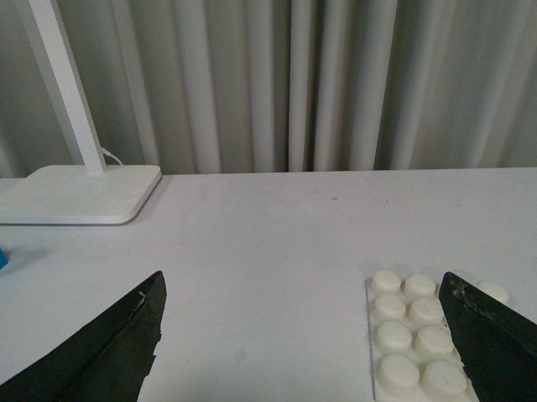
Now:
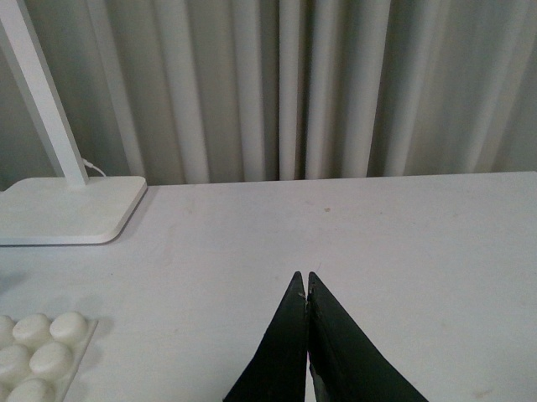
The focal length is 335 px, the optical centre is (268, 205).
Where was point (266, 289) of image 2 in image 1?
[275, 266]
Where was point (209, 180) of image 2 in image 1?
[220, 170]
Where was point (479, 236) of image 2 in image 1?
[482, 224]
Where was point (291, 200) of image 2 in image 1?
[300, 189]
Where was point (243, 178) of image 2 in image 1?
[253, 171]
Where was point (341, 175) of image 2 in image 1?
[349, 167]
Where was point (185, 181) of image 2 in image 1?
[198, 170]
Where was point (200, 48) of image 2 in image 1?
[215, 43]
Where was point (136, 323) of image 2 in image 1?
hidden
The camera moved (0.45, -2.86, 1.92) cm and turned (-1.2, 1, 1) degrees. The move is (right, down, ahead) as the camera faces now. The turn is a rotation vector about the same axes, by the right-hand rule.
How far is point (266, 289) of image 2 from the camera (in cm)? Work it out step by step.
Same point in image 1: (275, 266)
Lens distortion: small
Corrected for the turn = (275, 266) rotated by (1.2, -1, -1) degrees = (270, 259)
Shift in y = 259 − 289 = -30 px
Pixels from centre = 259 − 205 = 54 px
Depth = (focal length × move down − pixels from centre × move ahead) / shift = (335 × (-2.86) − 54 × 1.92) / (-30) = (-958.1 − 103.68) / (-30) = -1061.78 / (-30) = 35.4 cm
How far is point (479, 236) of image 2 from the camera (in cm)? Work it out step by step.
Same point in image 1: (482, 224)
Lens distortion: small
Corrected for the turn = (482, 224) rotated by (1.2, -1, -1) degrees = (474, 213)
Shift in y = 213 − 236 = -23 px
Pixels from centre = 213 − 205 = 8 px
Depth = (focal length × move down − pixels from centre × move ahead) / shift = (335 × (-2.86) − 8 × 1.92) / (-23) = (-958.1 − 15.36) / (-23) = -973.46 / (-23) = 42.3 cm
